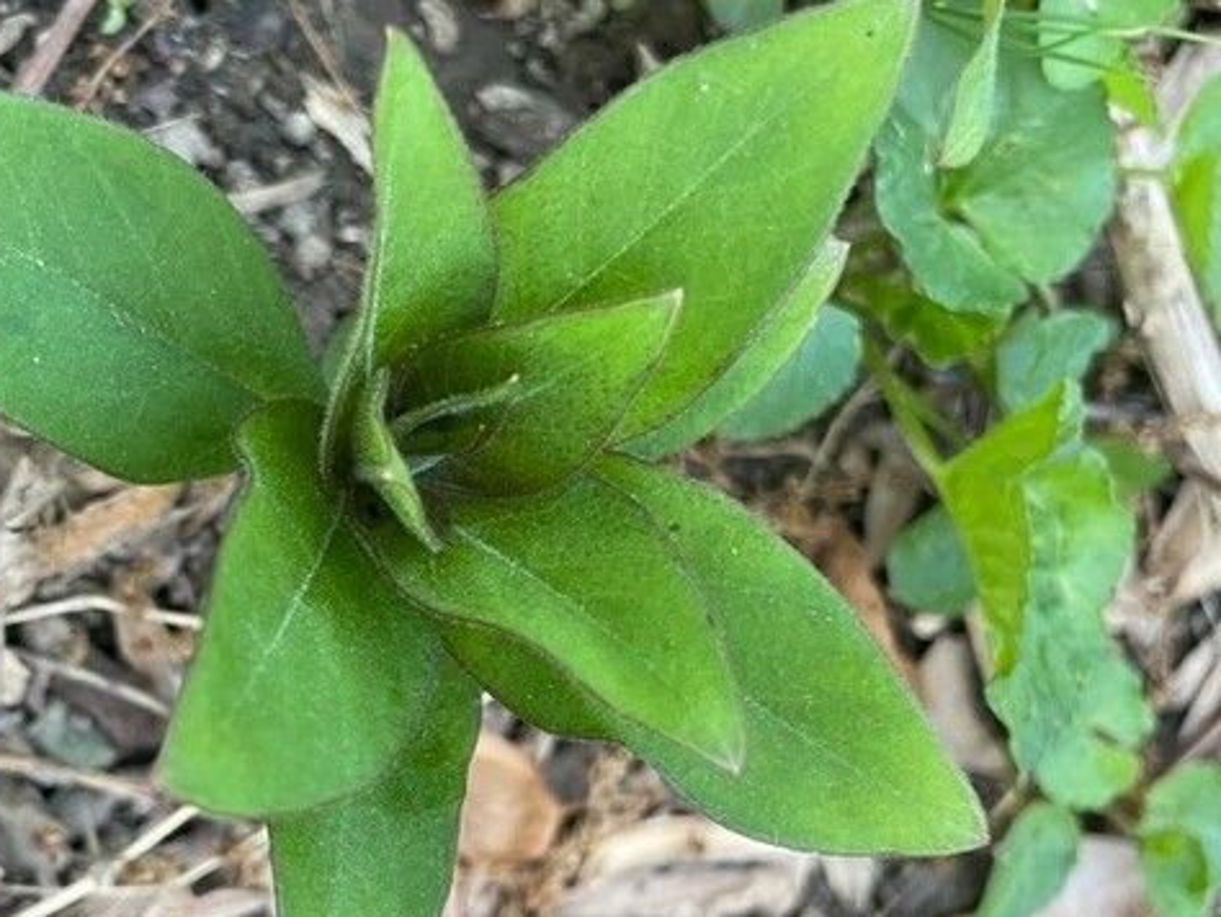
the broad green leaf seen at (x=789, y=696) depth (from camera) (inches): 12
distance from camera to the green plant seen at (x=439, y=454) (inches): 12
